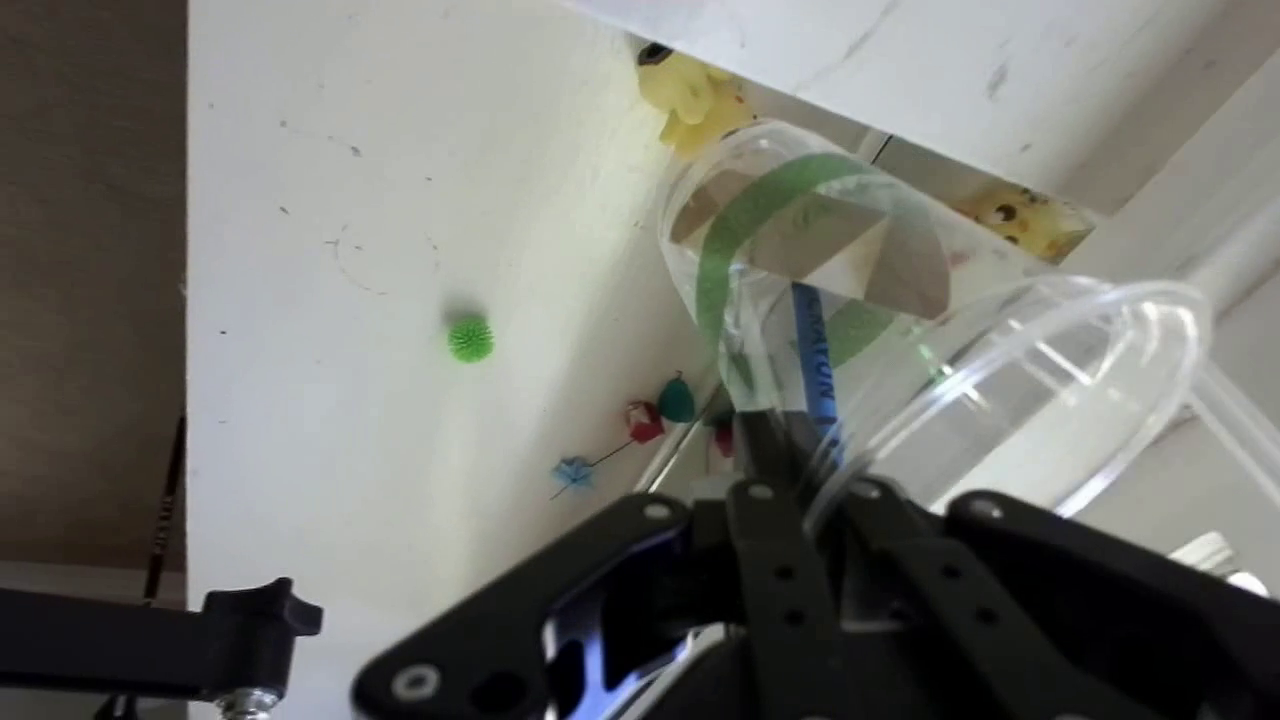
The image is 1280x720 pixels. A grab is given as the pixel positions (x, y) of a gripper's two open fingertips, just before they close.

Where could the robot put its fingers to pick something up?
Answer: [[440, 331], [501, 333]]

